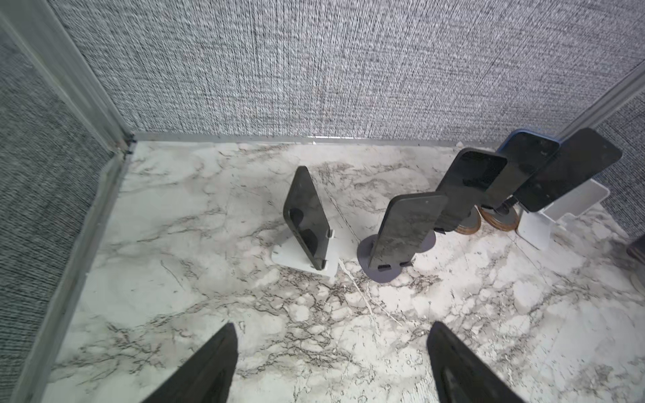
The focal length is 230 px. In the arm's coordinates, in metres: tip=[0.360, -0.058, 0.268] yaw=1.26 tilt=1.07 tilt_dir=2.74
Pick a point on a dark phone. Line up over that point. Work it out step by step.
Dark phone: at (475, 168)
Where the gripper would land: (296, 361)
Error right in the picture: about 0.223 m
Error up in the picture: about 0.207 m
Picture right, in the arm's axes = (cos(yaw), sin(yaw)) = (cos(1.26), sin(1.26)) = (0.306, 0.952)
Picture up, in the arm's axes = (-sin(yaw), cos(yaw)) = (-0.952, 0.306)
Move = error right * picture right + error up * picture up = 0.223 * (0.306, 0.952) + 0.207 * (-0.952, 0.306) = (-0.129, 0.276) m
Goal = tip + move = (0.360, -0.058) + (-0.129, 0.276) = (0.231, 0.218) m
Distance to move = sqrt((-0.129)^2 + 0.276^2) = 0.305 m
Lined up before moving (within 0.02 m)? 0.305 >= 0.02, so no
